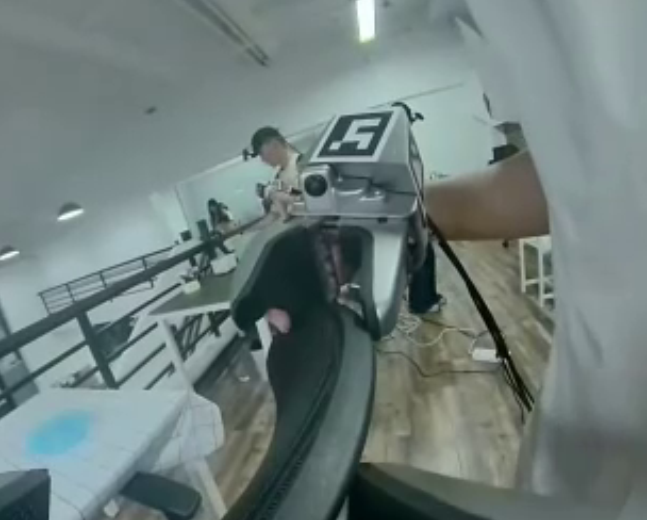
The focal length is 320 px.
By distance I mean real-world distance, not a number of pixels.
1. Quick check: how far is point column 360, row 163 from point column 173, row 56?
Approx. 4.65 meters.
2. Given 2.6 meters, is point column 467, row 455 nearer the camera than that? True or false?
True.
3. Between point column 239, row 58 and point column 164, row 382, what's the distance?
Approx. 4.80 meters.
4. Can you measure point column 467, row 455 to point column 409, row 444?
Approx. 0.26 meters.
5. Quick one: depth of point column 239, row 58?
Approx. 4.60 meters.
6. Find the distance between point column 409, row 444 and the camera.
Approx. 1.46 meters.
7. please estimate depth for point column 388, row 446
Approx. 1.47 meters.
